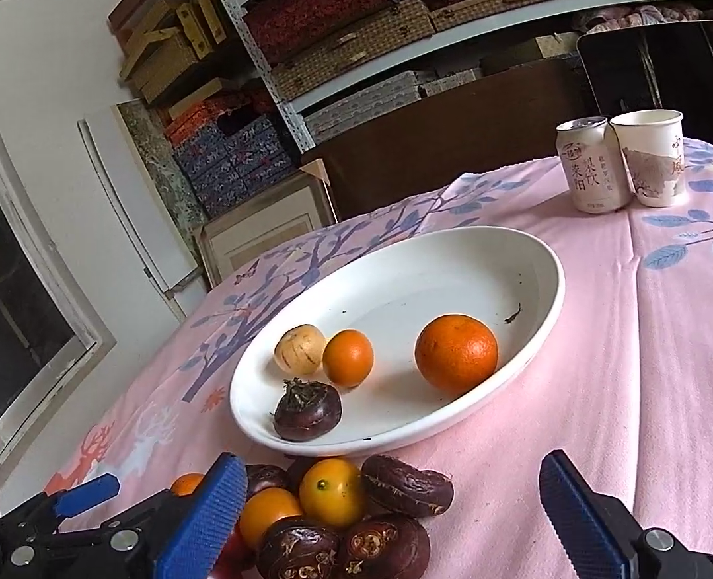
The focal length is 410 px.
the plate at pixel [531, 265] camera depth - 28.1 centimeters.
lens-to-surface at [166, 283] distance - 151.2 centimeters.
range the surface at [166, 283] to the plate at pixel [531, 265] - 151.9 centimeters.
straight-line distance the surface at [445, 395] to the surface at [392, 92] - 116.8 centimeters.
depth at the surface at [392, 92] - 117.1 centimeters.
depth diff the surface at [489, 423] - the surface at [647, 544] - 14.8 centimeters.
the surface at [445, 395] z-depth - 22.4 centimeters.
